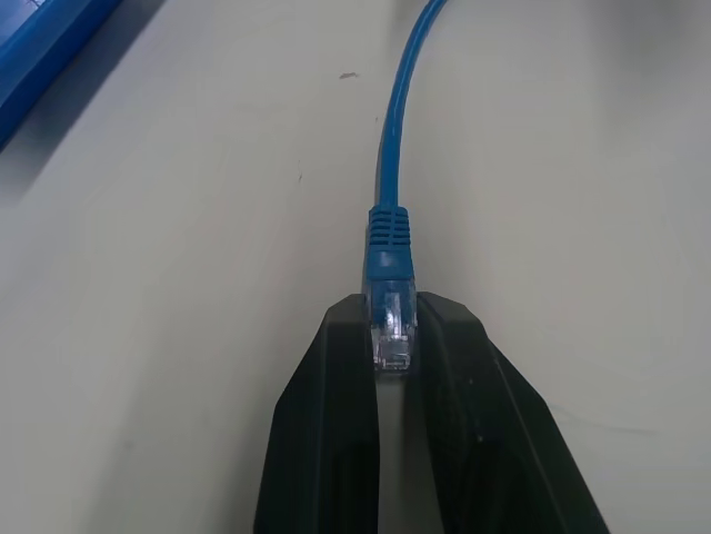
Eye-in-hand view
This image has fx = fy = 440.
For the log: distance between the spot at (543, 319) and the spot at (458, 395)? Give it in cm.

4.3 centimetres or so.

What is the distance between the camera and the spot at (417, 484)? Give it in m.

Its depth is about 0.081 metres.

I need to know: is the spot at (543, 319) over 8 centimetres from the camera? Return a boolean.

True

